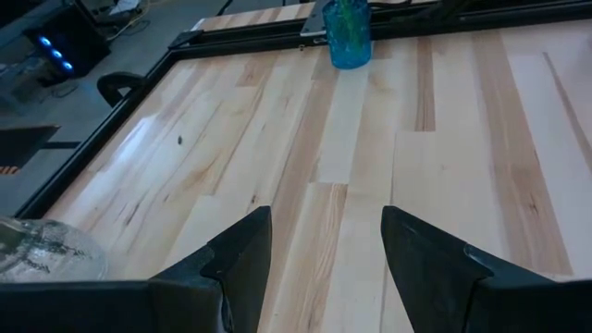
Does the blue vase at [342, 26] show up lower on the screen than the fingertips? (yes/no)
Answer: No.
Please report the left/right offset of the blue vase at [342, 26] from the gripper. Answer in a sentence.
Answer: To line the gripper up with the blue vase at [342, 26], it needs to move 49 millimetres right.
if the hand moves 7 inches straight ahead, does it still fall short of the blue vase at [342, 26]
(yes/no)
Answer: Yes.
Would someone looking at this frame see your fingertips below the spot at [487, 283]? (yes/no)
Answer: No.
